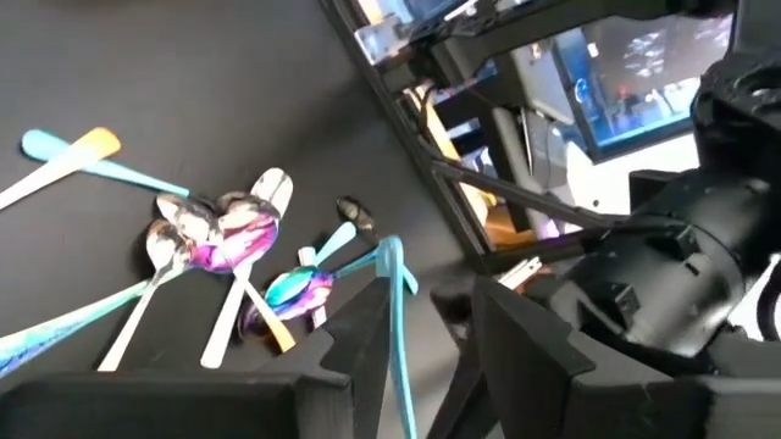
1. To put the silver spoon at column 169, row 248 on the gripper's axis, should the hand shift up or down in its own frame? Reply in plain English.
The gripper should go down.
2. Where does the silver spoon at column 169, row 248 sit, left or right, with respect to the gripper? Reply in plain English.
That's left.
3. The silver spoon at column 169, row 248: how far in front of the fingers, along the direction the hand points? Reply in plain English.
Still 15.5 centimetres.
